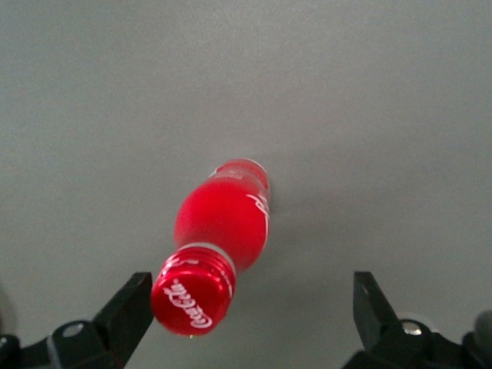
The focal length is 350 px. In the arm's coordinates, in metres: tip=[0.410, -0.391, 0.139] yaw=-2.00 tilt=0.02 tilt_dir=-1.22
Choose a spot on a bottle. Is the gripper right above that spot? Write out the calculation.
Bottle: at (224, 222)
Going straight down, the gripper lands at: (250, 271)
Gap right in the image ≈ -0.011 m
Gap up in the image ≈ 0.026 m
Image right, in the arm's axes = (cos(yaw), sin(yaw)) = (cos(-2.00), sin(-2.00)) = (-0.416, -0.909)
Image up, in the arm's axes = (-sin(yaw), cos(yaw)) = (0.909, -0.416)
Move = gap right × image right + gap up × image up = -0.011 × (-0.416, -0.909) + 0.026 × (0.909, -0.416) = (0.028, -0.001) m
New position = tip + move = (0.410, -0.391) + (0.028, -0.001) = (0.438, -0.392) m
Distance to move = √(0.028² + (-0.001)²) = 0.028 m
Lined up (within 0.02 m)? 0.028 ≥ 0.02, so no
